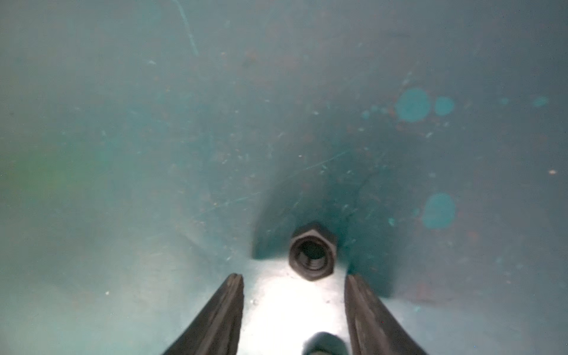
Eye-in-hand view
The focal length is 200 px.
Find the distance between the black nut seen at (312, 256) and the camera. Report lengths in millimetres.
99 mm.
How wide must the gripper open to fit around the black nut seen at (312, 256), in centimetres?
About 2.2 cm, judging by the image.
